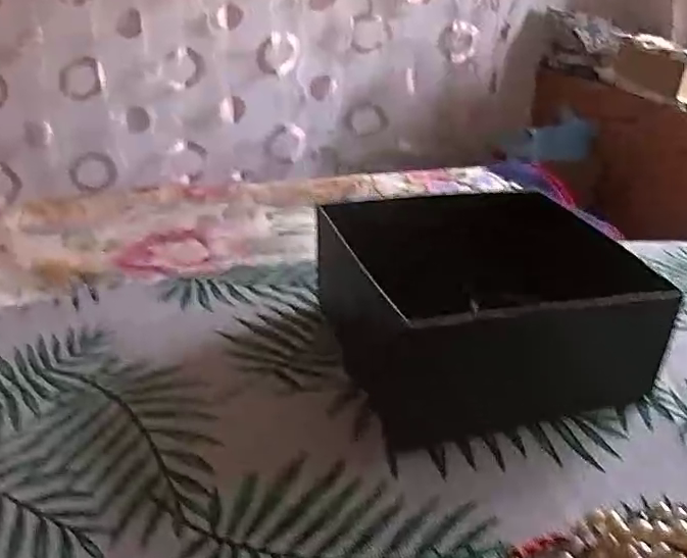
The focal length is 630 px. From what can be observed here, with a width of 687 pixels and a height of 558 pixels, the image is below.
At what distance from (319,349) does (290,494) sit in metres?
0.10

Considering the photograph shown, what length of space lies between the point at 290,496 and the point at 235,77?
198.2 centimetres

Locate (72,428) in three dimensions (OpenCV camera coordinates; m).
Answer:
(-0.120, 0.058, 0.251)

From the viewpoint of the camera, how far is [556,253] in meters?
0.32

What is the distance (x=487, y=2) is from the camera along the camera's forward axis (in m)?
2.08

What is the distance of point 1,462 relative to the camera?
234 mm

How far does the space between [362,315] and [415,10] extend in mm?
2041

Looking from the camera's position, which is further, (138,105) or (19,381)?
(138,105)

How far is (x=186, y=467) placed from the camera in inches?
8.98

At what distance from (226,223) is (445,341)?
111.6 centimetres

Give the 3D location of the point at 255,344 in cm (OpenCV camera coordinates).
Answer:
(-4.3, 3.1, 30.7)

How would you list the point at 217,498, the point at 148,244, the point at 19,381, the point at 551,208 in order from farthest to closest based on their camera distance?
the point at 148,244 > the point at 551,208 > the point at 19,381 > the point at 217,498

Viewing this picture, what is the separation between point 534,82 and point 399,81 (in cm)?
53.2

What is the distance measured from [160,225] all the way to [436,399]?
1151 millimetres

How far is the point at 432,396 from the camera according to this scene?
0.22 m

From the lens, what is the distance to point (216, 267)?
108.6 centimetres

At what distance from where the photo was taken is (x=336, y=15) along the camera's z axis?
2002 millimetres

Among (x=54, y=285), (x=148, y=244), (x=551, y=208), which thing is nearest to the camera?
(x=551, y=208)

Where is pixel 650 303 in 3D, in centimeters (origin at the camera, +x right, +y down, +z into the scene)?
(12.2, 0.5, 23.2)

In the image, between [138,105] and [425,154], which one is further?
[425,154]

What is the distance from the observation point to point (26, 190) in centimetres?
193.8

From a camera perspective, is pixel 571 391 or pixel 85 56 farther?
pixel 85 56

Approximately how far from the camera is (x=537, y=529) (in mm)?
195
